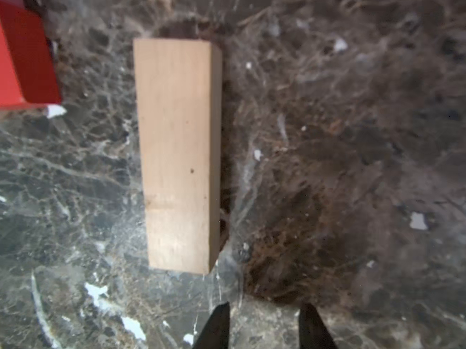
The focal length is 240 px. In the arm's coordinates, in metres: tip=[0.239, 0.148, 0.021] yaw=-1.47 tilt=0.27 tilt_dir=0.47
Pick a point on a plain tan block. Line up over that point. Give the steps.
Plain tan block: pixel (178, 67)
Spot straight below the gripper: (266, 293)
Offset right in the image ≈ -0.027 m
Offset up in the image ≈ 0.085 m
Image right, in the arm's axes = (cos(yaw), sin(yaw)) = (cos(-1.47), sin(-1.47)) = (0.101, -0.995)
Image up, in the arm's axes = (-sin(yaw), cos(yaw)) = (0.995, 0.101)
Move = offset right * image right + offset up * image up = -0.027 * (0.101, -0.995) + 0.085 * (0.995, 0.101) = (0.082, 0.035) m
Target = tip + move = (0.239, 0.148) + (0.082, 0.035) = (0.321, 0.183) m
Length of the move = sqrt(0.082^2 + 0.035^2) = 0.089 m
Already lined up (within 0.02 m)? 0.089 >= 0.02, so no
